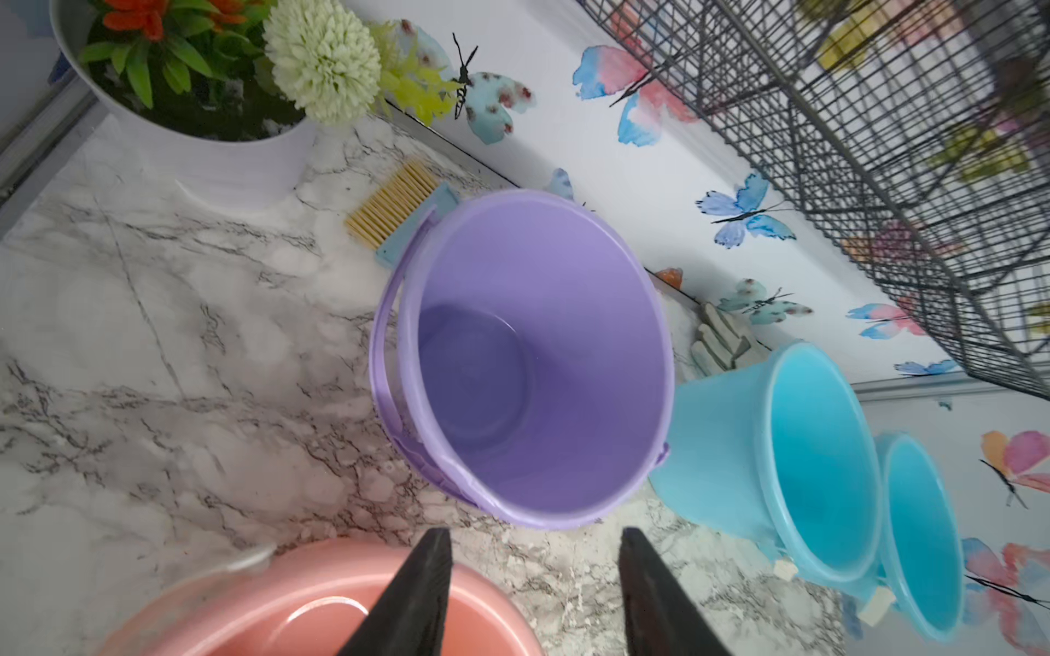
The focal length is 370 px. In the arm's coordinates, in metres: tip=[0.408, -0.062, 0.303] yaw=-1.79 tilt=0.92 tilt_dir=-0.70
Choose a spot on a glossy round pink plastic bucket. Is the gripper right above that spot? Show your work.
Glossy round pink plastic bucket: pixel (301, 625)
Spot straight below the gripper: (361, 486)
Error right in the image ≈ -0.049 m
Error up in the image ≈ -0.009 m
Image right, in the arm's axes = (cos(yaw), sin(yaw)) = (cos(-1.79), sin(-1.79)) = (-0.217, -0.976)
Image up, in the arm's axes = (-sin(yaw), cos(yaw)) = (0.976, -0.217)
Move = error right * image right + error up * image up = -0.049 * (-0.217, -0.976) + (-0.009) * (0.976, -0.217) = (0.002, 0.050) m
New position = tip + move = (0.408, -0.062) + (0.002, 0.050) = (0.410, -0.012) m
Length of the move = sqrt(0.002^2 + 0.050^2) = 0.050 m
Lined up (within 0.02 m)? 0.050 >= 0.02, so no
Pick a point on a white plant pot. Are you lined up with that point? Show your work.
White plant pot: pixel (238, 176)
Spot straight below the gripper: (361, 486)
Error right in the image ≈ -0.117 m
Error up in the image ≈ 0.196 m
Image right, in the arm's axes = (cos(yaw), sin(yaw)) = (cos(-1.79), sin(-1.79)) = (-0.217, -0.976)
Image up, in the arm's axes = (-sin(yaw), cos(yaw)) = (0.976, -0.217)
Move = error right * image right + error up * image up = -0.117 * (-0.217, -0.976) + 0.196 * (0.976, -0.217) = (0.217, 0.072) m
New position = tip + move = (0.408, -0.062) + (0.217, 0.072) = (0.625, 0.010) m
Length of the move = sqrt(0.217^2 + 0.072^2) = 0.229 m
Lined up (within 0.02 m)? 0.229 >= 0.02, so no
